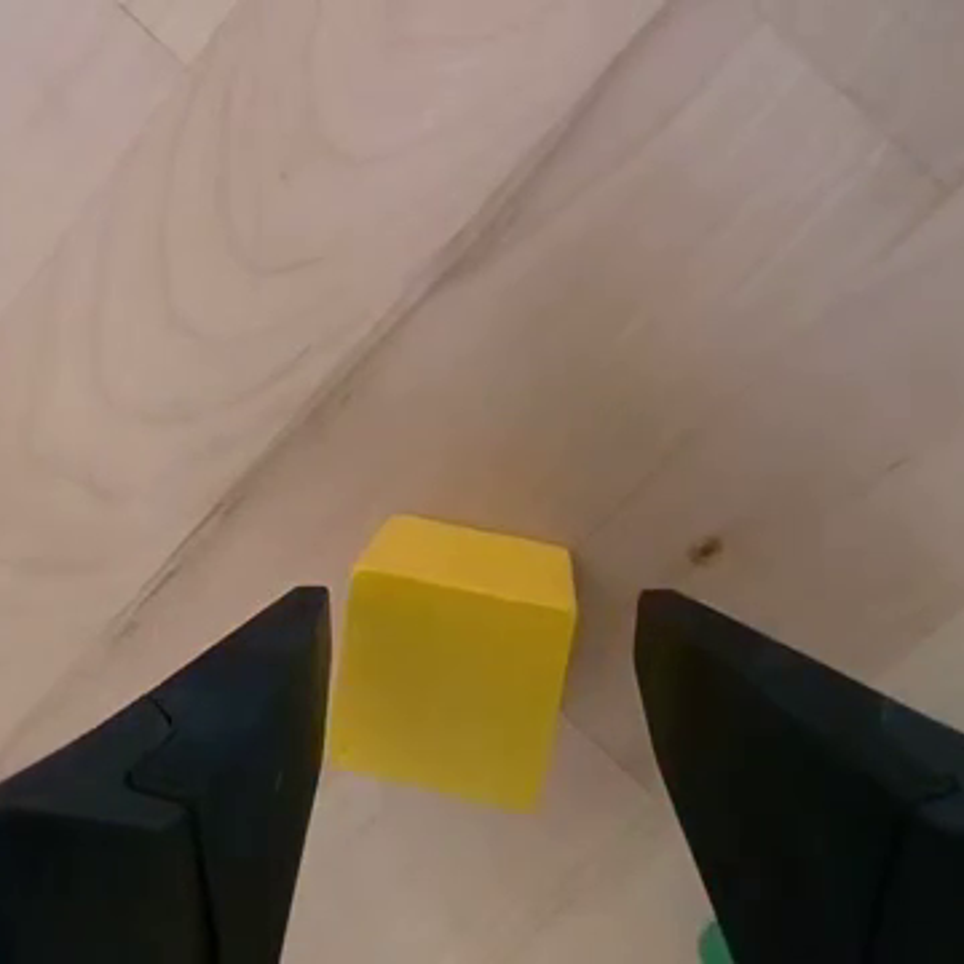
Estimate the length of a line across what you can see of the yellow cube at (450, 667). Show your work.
True size ≈ 3.8 cm
Endpoints: (426, 788), (478, 528)
Size in pixels = √((478 − 426)² + (788 − 528)²) = 265 px
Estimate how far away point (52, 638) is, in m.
0.152
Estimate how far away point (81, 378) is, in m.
0.141
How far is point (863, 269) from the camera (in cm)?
12.1
